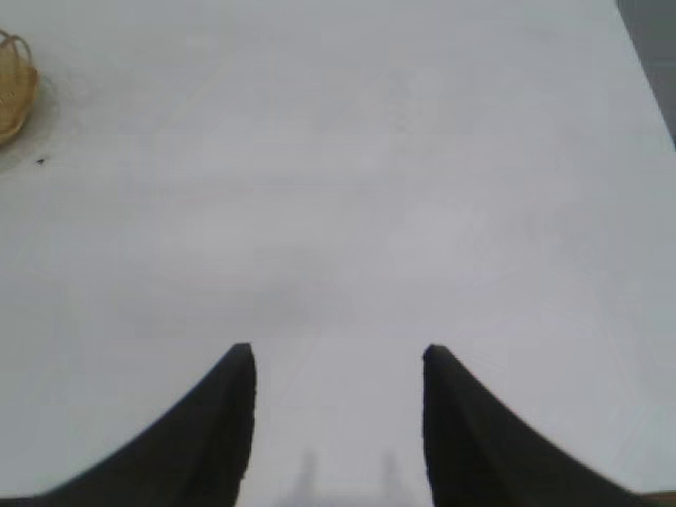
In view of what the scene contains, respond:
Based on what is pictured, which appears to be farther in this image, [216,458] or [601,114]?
[601,114]

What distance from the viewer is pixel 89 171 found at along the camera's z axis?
0.388 meters

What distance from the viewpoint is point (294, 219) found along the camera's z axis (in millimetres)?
371

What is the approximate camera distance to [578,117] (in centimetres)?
41.6

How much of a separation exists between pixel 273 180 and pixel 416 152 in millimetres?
107

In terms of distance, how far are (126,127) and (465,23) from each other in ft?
0.952

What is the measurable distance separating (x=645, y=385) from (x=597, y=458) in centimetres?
5.6

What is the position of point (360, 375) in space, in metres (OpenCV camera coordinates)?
(0.011, 0.078, 0.319)

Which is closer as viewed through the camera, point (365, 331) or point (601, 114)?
point (365, 331)

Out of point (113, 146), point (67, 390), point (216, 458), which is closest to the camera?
point (216, 458)

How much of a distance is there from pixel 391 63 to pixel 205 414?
39.8 cm

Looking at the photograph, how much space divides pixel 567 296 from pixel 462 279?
6.6 centimetres

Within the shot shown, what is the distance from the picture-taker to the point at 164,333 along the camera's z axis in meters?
0.331

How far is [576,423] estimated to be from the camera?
30.9 cm

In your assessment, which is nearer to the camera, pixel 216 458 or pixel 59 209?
pixel 216 458

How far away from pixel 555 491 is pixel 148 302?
309 mm

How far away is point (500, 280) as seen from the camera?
35.0 centimetres

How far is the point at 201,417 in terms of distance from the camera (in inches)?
3.46

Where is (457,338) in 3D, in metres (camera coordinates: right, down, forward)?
(0.071, 0.059, 0.331)

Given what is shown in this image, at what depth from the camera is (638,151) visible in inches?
15.81

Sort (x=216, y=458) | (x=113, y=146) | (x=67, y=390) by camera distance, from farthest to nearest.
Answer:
(x=113, y=146) > (x=67, y=390) > (x=216, y=458)

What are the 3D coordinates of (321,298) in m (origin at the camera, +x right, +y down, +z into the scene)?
(-0.013, 0.035, 0.343)

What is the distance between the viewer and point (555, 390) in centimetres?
31.7
